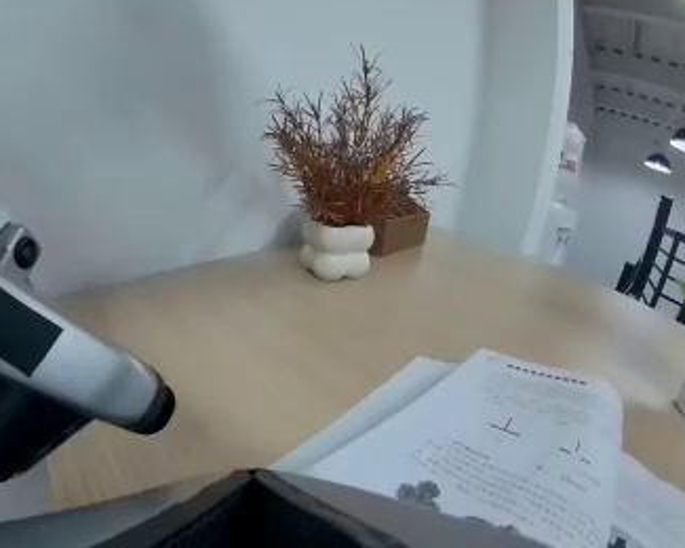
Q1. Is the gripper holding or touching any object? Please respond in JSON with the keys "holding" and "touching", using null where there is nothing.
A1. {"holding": null, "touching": null}

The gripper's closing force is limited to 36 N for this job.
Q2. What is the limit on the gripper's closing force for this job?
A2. The gripper's closing force is limited to 36 N.

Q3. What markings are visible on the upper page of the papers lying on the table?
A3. Printed text and small diagrams

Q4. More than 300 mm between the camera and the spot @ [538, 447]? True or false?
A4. false

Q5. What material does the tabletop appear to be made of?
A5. Light-coloured wood or wood laminate

